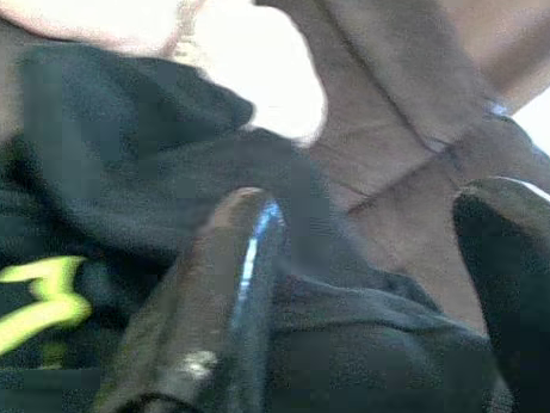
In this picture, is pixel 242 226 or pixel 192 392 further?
pixel 242 226

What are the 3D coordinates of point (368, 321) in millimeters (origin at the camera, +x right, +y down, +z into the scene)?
(23, 28, 118)

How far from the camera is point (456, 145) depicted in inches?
37.99

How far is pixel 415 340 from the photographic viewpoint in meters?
0.115

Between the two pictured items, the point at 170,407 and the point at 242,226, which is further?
the point at 242,226

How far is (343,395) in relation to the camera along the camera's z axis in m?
0.104

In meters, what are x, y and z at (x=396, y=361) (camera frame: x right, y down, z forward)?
(0.028, 0.035, 0.110)

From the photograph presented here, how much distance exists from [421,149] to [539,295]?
932 millimetres

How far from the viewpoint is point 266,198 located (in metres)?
0.091

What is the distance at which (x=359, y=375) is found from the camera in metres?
0.107

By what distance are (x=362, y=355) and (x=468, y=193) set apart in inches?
1.72

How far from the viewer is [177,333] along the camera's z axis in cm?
6.1

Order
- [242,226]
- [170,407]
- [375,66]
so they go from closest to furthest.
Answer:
1. [170,407]
2. [242,226]
3. [375,66]

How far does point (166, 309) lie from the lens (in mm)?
65

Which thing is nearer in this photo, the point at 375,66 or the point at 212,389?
the point at 212,389

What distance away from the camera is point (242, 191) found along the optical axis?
0.094 meters

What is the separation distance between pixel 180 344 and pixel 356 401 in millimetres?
57

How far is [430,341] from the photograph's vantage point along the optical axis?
11.5 cm

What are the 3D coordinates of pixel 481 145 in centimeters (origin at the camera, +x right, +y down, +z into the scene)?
(41.0, -12.2, 95.3)

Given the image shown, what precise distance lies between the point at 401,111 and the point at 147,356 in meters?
0.955

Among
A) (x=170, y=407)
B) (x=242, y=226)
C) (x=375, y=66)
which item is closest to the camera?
(x=170, y=407)

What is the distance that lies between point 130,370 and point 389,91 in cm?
96.0
